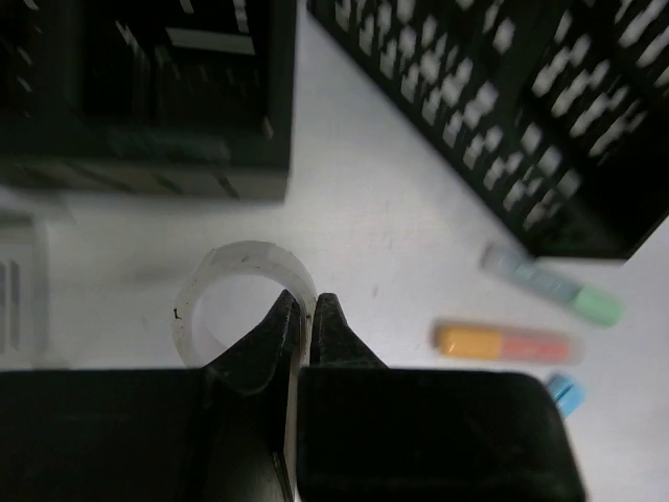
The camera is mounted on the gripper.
From the look of it, the black box near (146, 94) is 26.9 cm from the camera.
From the look of it, the point at (513, 180) is 26.4 cm from the camera.
From the look of it, the point at (515, 45) is 19.4 cm from the camera.
From the look of it, the point at (218, 463) is 4.1 cm from the camera.
From the look of it, the point at (178, 86) is 29.1 cm from the camera.
From the look of it, the point at (100, 434) is 3.1 cm from the camera.
The range from the camera to the point at (397, 169) is 31.6 cm.
